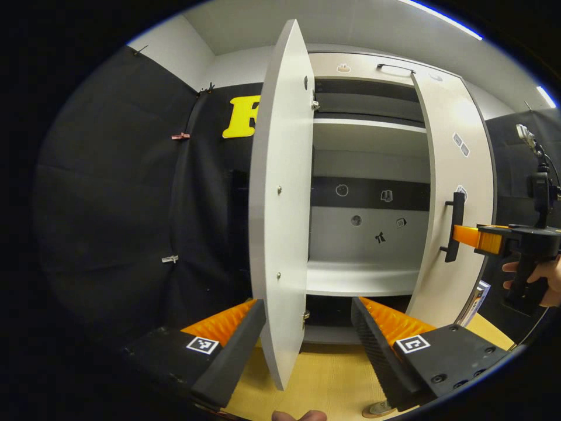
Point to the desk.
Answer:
(326,375)

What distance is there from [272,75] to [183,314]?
122.8 centimetres

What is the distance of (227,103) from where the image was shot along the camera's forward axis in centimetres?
90.2

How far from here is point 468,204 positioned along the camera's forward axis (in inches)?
10.06

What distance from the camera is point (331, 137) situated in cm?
49.0

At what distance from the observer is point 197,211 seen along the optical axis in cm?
91.7

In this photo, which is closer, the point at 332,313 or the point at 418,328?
the point at 418,328

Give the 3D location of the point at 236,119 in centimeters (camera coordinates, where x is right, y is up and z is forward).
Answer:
(-25.8, 55.8, 89.4)

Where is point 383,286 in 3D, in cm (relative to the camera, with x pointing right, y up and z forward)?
(25.8, -22.4, 39.1)

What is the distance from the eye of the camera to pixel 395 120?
0.549m

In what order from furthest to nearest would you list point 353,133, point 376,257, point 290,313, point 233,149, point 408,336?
point 233,149
point 376,257
point 353,133
point 290,313
point 408,336

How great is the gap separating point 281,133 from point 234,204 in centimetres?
78.1

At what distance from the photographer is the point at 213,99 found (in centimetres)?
89.7

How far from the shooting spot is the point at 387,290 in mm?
363

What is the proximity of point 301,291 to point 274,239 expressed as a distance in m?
0.217

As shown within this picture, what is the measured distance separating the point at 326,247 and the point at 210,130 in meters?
0.898

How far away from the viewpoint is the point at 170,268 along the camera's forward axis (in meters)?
0.818

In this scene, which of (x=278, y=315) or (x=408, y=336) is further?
(x=278, y=315)
